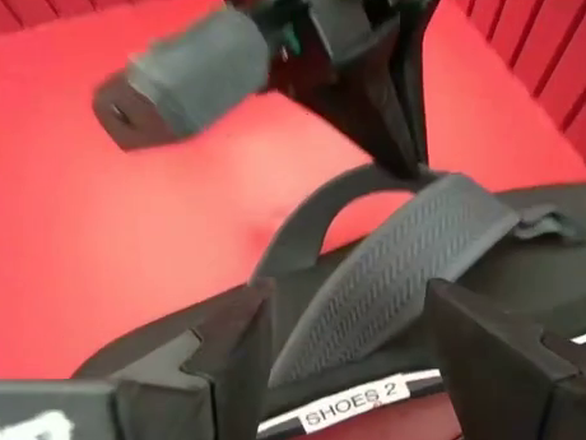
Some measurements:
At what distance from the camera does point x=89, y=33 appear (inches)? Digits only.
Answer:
13.6
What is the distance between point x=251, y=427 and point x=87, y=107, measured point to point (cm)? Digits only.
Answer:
29.7
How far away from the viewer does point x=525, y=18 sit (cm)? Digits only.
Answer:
26.1
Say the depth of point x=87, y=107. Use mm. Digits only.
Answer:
310
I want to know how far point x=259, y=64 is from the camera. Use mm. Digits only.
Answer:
109
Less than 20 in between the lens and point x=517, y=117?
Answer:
Yes
